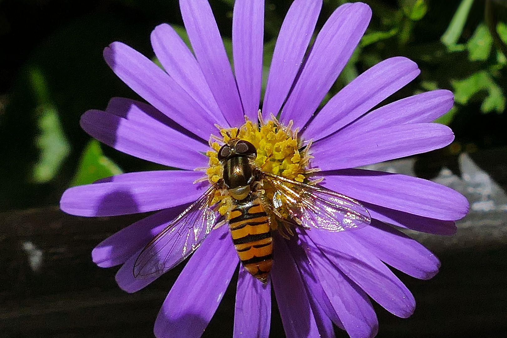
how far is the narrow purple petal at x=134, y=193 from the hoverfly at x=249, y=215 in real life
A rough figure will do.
0.01 metres.
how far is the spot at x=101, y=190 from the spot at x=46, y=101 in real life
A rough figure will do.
0.03 metres.
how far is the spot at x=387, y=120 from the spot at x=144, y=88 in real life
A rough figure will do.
0.02 metres.
